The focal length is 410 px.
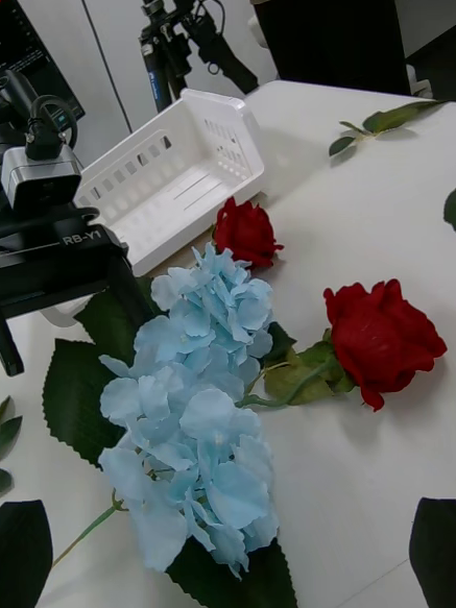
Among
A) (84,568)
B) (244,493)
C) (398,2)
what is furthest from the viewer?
(398,2)

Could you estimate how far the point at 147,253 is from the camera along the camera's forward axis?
53.1cm

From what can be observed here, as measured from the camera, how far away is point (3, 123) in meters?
0.322

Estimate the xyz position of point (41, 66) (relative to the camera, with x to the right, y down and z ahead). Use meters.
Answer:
(-0.807, -1.030, 1.756)

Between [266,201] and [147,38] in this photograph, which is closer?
[266,201]

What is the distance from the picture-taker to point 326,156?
568 millimetres

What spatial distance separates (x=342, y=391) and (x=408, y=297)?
0.336 ft

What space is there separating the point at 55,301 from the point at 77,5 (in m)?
1.982

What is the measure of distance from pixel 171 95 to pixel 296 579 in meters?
0.988

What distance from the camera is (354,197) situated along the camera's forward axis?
471 mm

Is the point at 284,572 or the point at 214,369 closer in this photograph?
the point at 284,572

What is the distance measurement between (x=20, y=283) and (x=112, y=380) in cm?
10.1

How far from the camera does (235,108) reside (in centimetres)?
51.9

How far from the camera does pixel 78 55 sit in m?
1.854

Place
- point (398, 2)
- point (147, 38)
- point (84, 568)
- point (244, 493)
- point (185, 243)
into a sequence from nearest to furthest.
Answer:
point (244, 493) < point (84, 568) < point (185, 243) < point (147, 38) < point (398, 2)

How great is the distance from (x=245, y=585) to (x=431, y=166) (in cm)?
42.8

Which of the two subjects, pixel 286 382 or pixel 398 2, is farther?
pixel 398 2

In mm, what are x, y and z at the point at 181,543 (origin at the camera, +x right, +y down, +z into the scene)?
(-24, 123, 206)

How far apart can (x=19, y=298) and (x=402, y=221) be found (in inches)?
13.95

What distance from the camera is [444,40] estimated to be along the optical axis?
2.340m

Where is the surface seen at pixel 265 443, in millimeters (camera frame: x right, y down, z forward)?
(27, 100, 291)

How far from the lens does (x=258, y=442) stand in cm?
26.6

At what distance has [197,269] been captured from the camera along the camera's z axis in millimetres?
364
